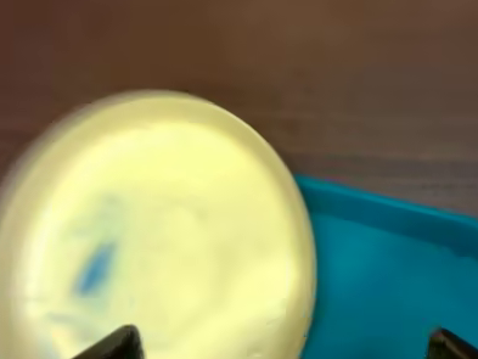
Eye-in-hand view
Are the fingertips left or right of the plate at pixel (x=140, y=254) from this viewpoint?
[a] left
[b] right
b
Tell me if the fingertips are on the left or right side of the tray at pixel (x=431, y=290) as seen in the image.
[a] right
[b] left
b
